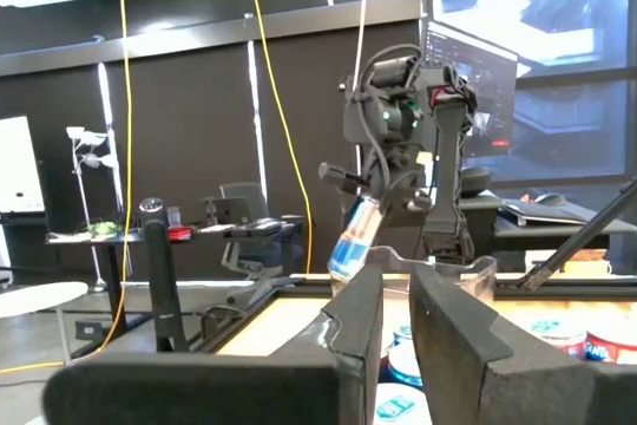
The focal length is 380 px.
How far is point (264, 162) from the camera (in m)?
3.151
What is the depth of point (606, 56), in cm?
284.2
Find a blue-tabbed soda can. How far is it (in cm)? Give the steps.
Pixel: (358, 237)
Edge pixels: (338, 280), (373, 199)
Size in the image = sqrt((373 - 338)^2 + (280 - 199)^2) = 88 px
Physical size ≈ 12.7 cm
Distance = focal length * physical size / size in the image = 380 * 12.7 / 88 = 54.8 cm
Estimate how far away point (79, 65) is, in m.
3.323
